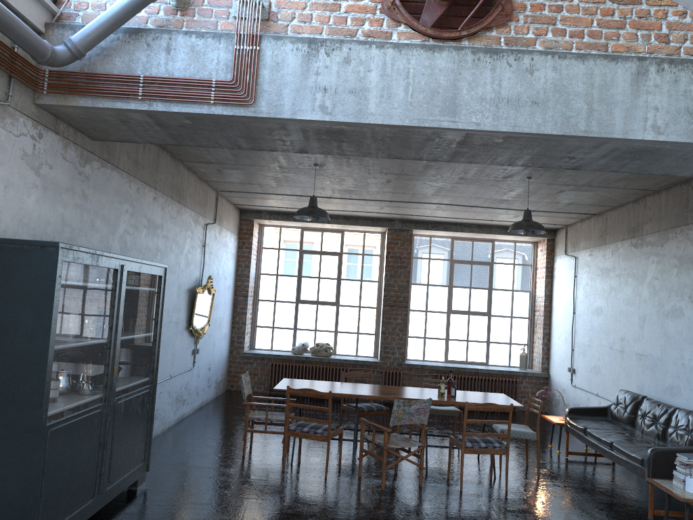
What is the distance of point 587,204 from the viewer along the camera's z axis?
990cm

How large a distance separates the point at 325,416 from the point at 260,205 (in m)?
4.44

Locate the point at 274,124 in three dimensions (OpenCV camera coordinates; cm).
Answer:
(-59, -111, 491)

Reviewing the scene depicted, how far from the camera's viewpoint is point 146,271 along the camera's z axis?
5.90m

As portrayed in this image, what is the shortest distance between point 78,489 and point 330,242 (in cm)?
953

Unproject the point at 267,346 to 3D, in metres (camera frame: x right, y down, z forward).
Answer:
(-1.80, 1.97, 13.68)

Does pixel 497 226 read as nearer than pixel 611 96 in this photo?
No

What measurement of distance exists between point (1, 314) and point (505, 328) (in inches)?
444

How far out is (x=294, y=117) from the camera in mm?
4727

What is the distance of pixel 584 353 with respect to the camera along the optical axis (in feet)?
35.5

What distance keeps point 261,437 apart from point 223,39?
230 inches

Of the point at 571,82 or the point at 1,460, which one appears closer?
the point at 1,460

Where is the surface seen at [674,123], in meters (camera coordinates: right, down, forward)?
(2.55, -1.06, 4.66)

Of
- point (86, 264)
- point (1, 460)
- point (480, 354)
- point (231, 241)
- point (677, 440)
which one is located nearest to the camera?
point (1, 460)

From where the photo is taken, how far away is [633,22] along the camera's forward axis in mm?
4837

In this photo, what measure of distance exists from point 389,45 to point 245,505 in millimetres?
4398

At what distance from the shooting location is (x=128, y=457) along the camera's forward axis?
18.9 feet

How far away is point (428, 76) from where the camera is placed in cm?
473

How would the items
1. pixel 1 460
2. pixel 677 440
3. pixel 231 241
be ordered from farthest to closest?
1. pixel 231 241
2. pixel 677 440
3. pixel 1 460

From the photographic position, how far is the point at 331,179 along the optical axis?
365 inches

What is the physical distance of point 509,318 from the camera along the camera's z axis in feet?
44.7

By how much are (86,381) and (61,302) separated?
82 centimetres

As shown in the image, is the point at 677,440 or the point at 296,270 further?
the point at 296,270
